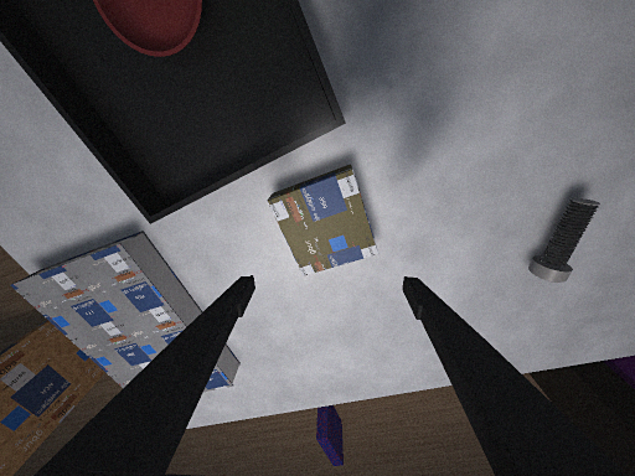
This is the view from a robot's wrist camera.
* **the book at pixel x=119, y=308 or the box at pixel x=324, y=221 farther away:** book
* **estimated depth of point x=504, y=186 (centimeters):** 23.0
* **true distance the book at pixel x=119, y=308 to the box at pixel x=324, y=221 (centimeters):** 25.6
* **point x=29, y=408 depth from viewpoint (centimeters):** 122.7
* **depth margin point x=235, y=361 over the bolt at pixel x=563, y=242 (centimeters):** 12.0
